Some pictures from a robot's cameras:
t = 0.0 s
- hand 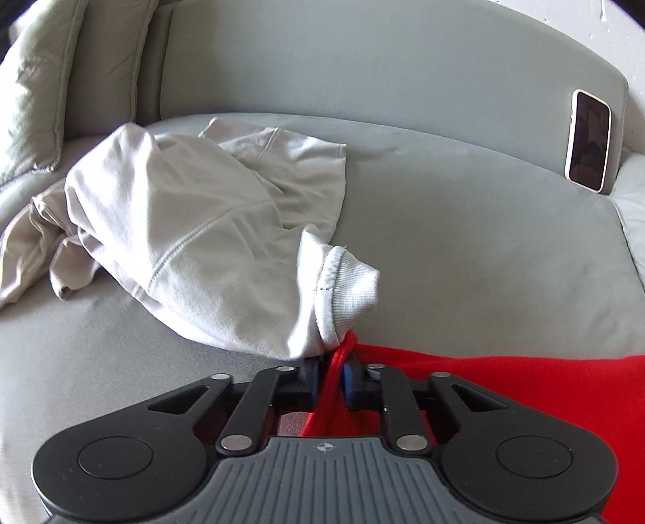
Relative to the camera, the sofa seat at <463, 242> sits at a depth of 9.1 inches.
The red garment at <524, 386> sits 5.4 inches from the camera.
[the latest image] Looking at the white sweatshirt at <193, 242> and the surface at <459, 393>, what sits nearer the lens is the surface at <459, 393>.
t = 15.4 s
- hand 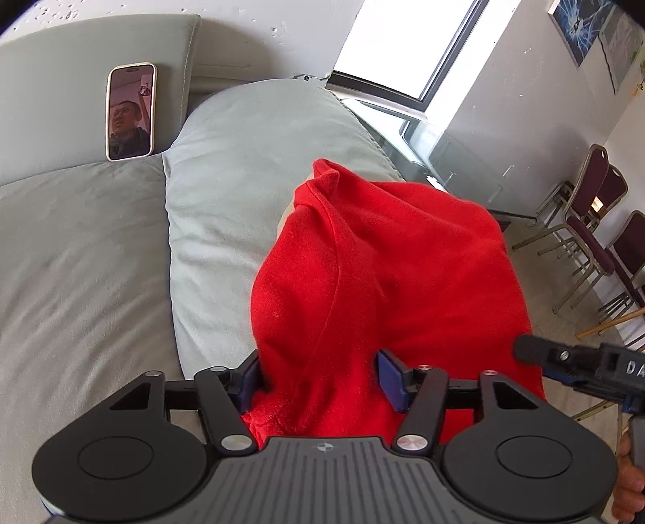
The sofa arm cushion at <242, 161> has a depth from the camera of 13.1 inches.
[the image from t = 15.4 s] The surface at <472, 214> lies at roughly 10.6 inches from the camera.
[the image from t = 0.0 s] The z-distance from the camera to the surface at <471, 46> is 11.9 inches.
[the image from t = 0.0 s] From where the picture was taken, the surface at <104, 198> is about 6.2 inches away.
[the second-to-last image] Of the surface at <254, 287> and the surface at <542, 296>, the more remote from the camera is the surface at <542, 296>.
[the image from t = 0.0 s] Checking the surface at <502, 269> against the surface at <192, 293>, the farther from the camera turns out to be the surface at <502, 269>.
